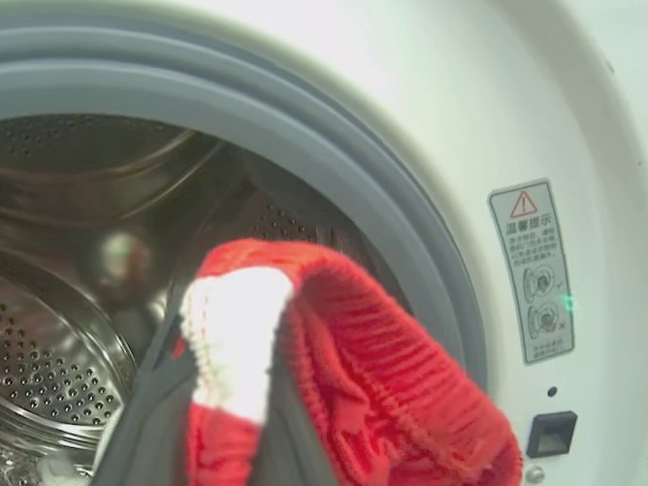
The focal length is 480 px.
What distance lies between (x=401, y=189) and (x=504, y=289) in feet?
0.20

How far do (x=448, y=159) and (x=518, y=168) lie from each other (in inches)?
1.02

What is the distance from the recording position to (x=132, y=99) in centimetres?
12.1

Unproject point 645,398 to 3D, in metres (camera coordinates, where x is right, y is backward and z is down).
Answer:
(0.126, -0.219, 0.062)

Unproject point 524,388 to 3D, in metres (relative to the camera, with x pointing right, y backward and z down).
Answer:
(0.075, -0.204, 0.056)

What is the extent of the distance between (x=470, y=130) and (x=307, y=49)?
6.0 centimetres

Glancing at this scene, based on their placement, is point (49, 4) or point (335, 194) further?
point (335, 194)

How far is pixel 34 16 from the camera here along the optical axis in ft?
0.35

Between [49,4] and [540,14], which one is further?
[540,14]

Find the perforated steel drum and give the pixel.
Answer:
(8,339)

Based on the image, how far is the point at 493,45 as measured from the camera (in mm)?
154

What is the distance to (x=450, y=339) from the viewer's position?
183 millimetres

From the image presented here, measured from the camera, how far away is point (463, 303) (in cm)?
17.7

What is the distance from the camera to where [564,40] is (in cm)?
15.7

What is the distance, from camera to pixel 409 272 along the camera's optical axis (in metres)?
0.17

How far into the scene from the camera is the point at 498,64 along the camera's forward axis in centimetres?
15.7
